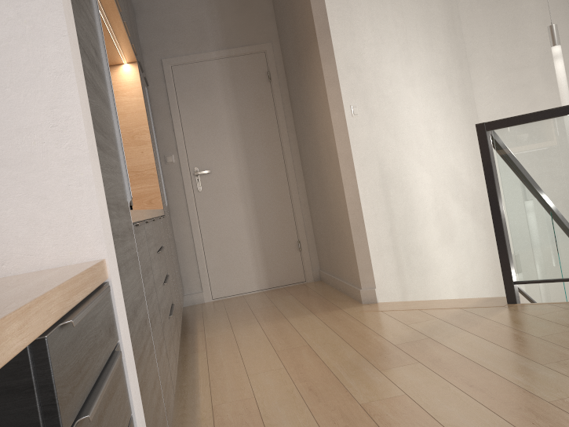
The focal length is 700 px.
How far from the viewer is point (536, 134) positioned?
12.0 ft

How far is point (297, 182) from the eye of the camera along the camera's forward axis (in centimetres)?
611

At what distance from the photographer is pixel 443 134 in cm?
569

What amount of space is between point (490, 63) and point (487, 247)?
1.68 metres

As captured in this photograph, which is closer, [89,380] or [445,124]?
[89,380]

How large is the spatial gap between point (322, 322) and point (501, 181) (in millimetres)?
1337

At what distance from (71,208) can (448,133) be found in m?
4.76

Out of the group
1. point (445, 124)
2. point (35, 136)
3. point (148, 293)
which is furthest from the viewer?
point (445, 124)

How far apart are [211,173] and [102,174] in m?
4.41

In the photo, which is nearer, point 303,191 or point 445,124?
point 445,124

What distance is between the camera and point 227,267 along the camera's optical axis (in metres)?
6.04

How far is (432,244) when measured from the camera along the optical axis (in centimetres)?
529

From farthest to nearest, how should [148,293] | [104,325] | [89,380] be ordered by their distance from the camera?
[148,293], [104,325], [89,380]

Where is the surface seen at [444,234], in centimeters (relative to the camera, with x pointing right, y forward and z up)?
(125, 547, -16)

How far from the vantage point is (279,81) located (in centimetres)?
608

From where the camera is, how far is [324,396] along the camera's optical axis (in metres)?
2.76

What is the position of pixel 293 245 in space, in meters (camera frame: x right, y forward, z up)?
(0.08, 6.11, -0.28)

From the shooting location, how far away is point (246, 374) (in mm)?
3329

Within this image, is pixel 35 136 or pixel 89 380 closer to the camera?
pixel 89 380

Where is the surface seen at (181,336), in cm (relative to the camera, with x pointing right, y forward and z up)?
(-68, 461, -81)

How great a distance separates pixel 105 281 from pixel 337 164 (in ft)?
11.1

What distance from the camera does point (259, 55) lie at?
19.9 feet

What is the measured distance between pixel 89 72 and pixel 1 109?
35cm
